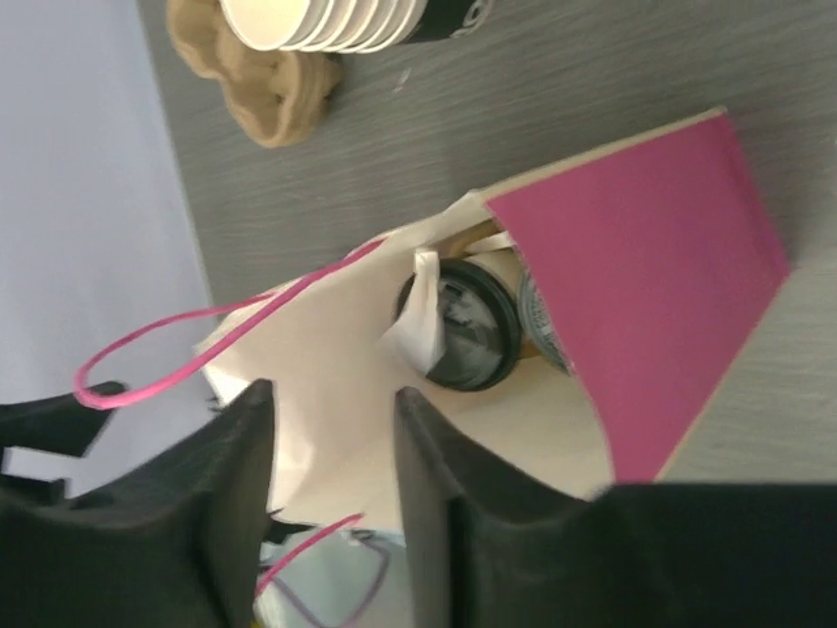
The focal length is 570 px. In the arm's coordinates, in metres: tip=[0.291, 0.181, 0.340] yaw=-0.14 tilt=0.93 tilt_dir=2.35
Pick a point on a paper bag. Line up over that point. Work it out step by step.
Paper bag: at (634, 221)
Going straight down, the gripper lands at: (708, 224)
Gap right in the image ≈ 0.019 m, ignoring height (the point only appears left of the landing spot because of the viewpoint)
Gap up in the image ≈ 0.029 m
Image right, in the arm's axes = (cos(yaw), sin(yaw)) = (cos(-0.14), sin(-0.14)) = (0.990, -0.140)
Image up, in the arm's axes = (-sin(yaw), cos(yaw)) = (0.140, 0.990)
Move = gap right × image right + gap up × image up = 0.019 × (0.990, -0.140) + 0.029 × (0.140, 0.990) = (0.023, 0.026) m
Goal = tip + move = (0.291, 0.181) + (0.023, 0.026) = (0.314, 0.207) m
Length of the move = √(0.023² + 0.026²) = 0.035 m
Lined up to begin with (within 0.02 m)? 0.035 ≥ 0.02, so no
